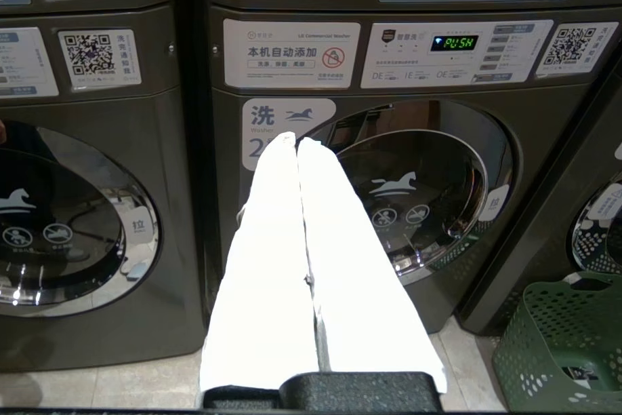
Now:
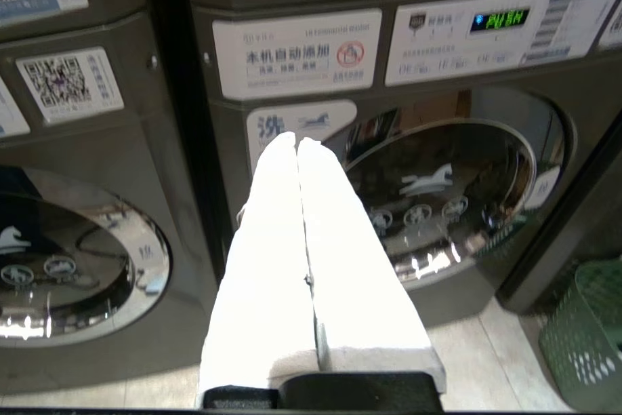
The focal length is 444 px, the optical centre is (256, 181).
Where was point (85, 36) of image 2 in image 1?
[119, 18]
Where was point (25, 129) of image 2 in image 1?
[54, 92]
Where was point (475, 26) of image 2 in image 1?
[435, 45]
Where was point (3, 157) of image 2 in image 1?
[30, 117]
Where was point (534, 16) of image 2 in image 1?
[482, 43]
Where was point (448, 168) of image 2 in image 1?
[412, 174]
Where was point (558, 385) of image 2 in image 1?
[506, 399]
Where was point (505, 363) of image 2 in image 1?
[460, 377]
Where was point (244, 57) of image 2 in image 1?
[246, 50]
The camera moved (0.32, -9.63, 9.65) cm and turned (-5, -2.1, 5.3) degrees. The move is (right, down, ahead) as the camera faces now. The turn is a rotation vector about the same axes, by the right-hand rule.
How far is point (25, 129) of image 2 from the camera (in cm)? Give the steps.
Same point in image 1: (54, 92)
Lens distortion: small
With the camera's turn undone = (54, 92) rotated by (5, 2.1, -5.3) degrees = (60, 71)
Shift in y = 71 − 129 = -58 px
Pixels from centre = 71 − 181 = -110 px
Depth = (focal length × move down − pixels from centre × move ahead) / shift = (444 × (-9.63) − (-110) × 9.65) / (-58) = (-4275.72 − (-1061.5)) / (-58) = -3214.22 / (-58) = 55.4 cm
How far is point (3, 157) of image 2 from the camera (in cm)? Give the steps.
Same point in image 1: (30, 117)
Lens distortion: small
With the camera's turn undone = (30, 117) rotated by (5, 2.1, -5.3) degrees = (40, 99)
Shift in y = 99 − 157 = -58 px
Pixels from centre = 99 − 181 = -82 px
Depth = (focal length × move down − pixels from centre × move ahead) / shift = (444 × (-9.63) − (-82) × 9.65) / (-58) = (-4275.72 − (-791.3)) / (-58) = -3484.42 / (-58) = 60.1 cm
